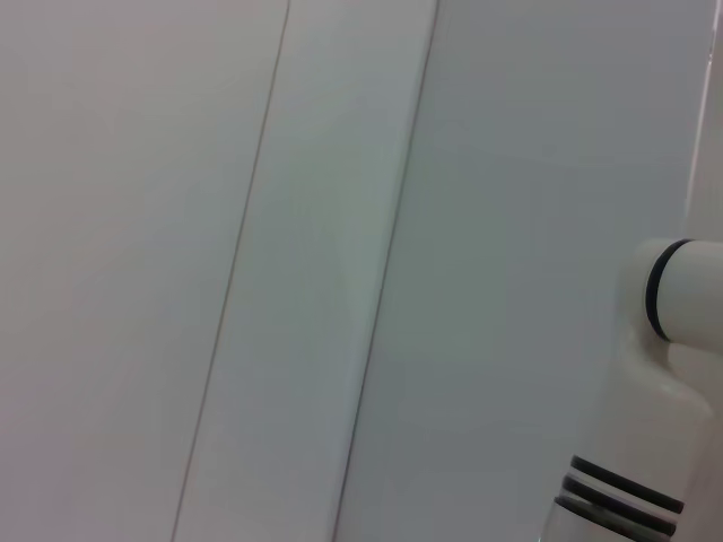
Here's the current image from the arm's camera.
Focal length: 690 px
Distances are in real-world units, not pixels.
Estimate the distance that separates point (44, 189) and point (148, 252).
approx 11.5 centimetres
How far into the scene is point (366, 236), counting from the camera?
Its depth is about 96.3 centimetres.
Between point (339, 165) and point (215, 311), how far is it?
About 28.1 centimetres, straight-line.
